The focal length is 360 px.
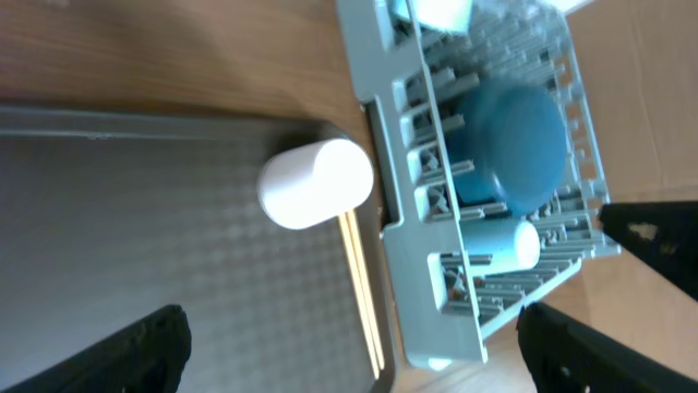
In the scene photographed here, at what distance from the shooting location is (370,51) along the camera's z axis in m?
0.402

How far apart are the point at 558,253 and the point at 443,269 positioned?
0.321 metres

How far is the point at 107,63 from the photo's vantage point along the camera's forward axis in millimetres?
267

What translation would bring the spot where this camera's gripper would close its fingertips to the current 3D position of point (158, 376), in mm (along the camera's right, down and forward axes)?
(-45, 8, -12)

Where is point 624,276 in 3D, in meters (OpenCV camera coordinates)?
(0.548, 0.160, 0.707)

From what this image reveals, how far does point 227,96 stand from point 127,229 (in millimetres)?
143

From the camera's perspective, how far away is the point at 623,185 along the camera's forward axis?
701mm

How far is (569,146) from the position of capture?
67.1cm

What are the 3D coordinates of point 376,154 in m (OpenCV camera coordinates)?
(0.030, -0.052, 0.432)

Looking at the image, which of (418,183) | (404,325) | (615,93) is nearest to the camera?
(418,183)

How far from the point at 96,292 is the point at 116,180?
7.9 centimetres

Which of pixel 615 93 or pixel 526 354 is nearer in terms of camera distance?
pixel 526 354

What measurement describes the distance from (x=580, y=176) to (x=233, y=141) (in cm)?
66.3

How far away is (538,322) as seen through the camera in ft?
0.287

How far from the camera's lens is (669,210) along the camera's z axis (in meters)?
0.189

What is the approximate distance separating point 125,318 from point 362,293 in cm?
21.6

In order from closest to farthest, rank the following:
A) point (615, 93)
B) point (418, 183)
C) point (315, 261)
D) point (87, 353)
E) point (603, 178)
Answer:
point (87, 353) < point (315, 261) < point (418, 183) < point (603, 178) < point (615, 93)

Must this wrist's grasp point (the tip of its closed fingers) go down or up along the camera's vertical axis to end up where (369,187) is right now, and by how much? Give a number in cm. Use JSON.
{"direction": "up", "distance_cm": 4.2}

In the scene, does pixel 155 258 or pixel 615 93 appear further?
pixel 615 93

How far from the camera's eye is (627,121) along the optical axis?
2.256 feet

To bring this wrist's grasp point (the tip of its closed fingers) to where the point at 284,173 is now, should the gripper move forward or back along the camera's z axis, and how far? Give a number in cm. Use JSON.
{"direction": "forward", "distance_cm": 20.8}

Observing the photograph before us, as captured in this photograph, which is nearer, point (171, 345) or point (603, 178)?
point (171, 345)

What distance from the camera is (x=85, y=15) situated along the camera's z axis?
26.3 cm

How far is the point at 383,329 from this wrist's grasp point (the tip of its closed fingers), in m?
0.312

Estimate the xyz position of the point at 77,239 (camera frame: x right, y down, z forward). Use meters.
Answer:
(-0.185, 0.029, 0.238)

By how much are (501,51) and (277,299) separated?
21.38 inches

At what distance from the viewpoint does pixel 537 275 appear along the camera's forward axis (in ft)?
1.698
